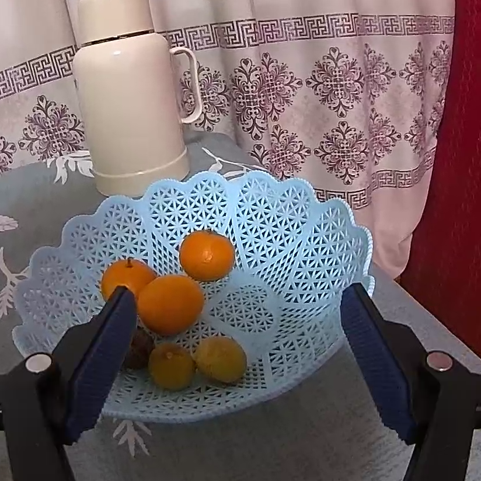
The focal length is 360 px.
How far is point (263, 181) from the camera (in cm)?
28.2
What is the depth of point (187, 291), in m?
0.208
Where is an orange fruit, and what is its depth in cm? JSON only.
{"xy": [172, 299], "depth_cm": 20.3}
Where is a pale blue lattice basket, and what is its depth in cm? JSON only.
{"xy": [302, 249], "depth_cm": 24.8}
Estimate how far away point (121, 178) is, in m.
0.404
